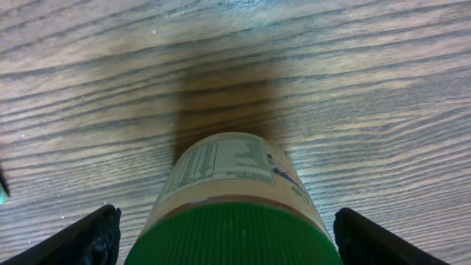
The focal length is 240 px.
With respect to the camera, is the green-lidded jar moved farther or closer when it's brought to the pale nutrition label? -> farther
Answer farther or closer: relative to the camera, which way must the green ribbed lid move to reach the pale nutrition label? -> farther
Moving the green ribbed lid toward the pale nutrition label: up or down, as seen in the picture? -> up
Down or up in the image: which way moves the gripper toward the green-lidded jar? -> up
